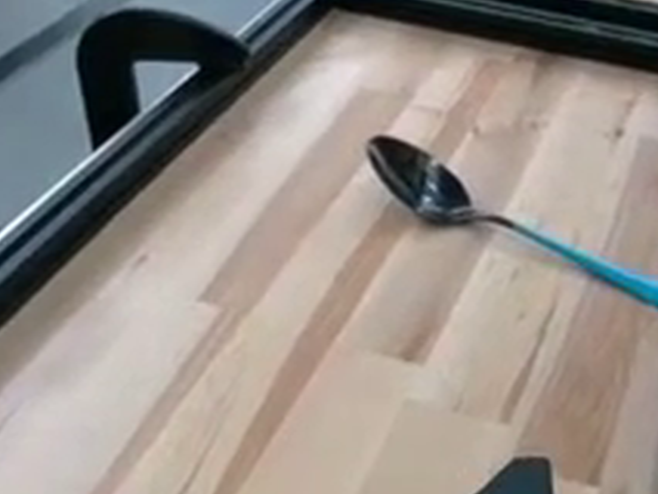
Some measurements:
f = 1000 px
Question: Work out how far the surface at (634,433) is from the camera's viewpoint. Measure in inches.
Answer: 16.3

Question: the camera and the surface at (103,436) less than 8.2 in apart? (Y/N)
Answer: N.

Question: How far does the surface at (248,217) lie from the point of view of this shot? Measure in inches.
Answer: 21.9

Question: From the camera, how far is the surface at (458,112)? Measure in inches.
Answer: 25.3

Question: Give the depth of the surface at (313,307) relative to the camera. Measure in inches.
Answer: 19.5

Question: What's the depth of the surface at (489,393) in this frame? Measure in inches.
Answer: 17.3

Question: If I'm looking through this camera, how far away is the surface at (387,288)? Measure in inches.
Answer: 19.8

